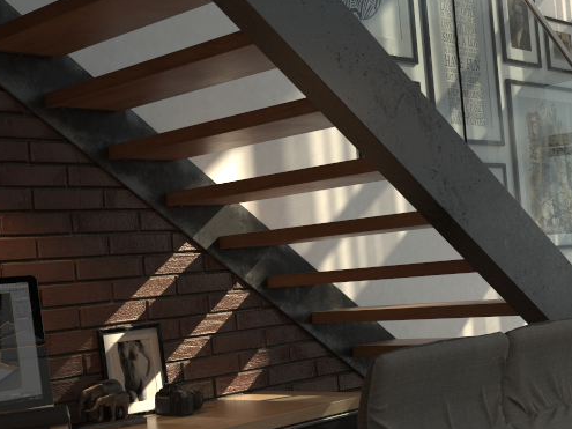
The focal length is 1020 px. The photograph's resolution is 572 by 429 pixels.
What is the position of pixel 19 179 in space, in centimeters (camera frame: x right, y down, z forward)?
(-90, -12, 351)

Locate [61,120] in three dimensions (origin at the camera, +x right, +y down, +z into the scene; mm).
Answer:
(-787, -328, 3641)

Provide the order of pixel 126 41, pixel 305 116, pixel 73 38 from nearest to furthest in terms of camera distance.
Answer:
1. pixel 305 116
2. pixel 73 38
3. pixel 126 41

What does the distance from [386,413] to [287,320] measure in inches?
65.4

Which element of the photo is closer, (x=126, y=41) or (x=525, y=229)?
(x=525, y=229)

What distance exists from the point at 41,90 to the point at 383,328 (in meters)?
2.02

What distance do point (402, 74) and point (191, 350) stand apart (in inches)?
57.9

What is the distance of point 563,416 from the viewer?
3291mm

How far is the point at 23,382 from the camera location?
10.6 ft

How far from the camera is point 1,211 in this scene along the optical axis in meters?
3.46

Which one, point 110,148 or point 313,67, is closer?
point 313,67

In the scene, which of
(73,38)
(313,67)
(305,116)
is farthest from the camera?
(73,38)

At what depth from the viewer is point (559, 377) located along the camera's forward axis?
338cm

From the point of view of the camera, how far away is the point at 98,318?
12.1 feet

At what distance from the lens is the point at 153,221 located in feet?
12.8

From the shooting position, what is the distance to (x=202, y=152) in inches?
149

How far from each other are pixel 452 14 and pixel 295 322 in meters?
1.57

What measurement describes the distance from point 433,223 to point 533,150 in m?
0.65

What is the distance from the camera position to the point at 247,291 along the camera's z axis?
4215 millimetres

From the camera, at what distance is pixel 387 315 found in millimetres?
4162

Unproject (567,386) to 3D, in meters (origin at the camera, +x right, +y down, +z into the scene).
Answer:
(0.95, 0.58, 3.42)

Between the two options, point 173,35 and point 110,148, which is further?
point 173,35

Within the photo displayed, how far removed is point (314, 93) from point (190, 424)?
3.96ft
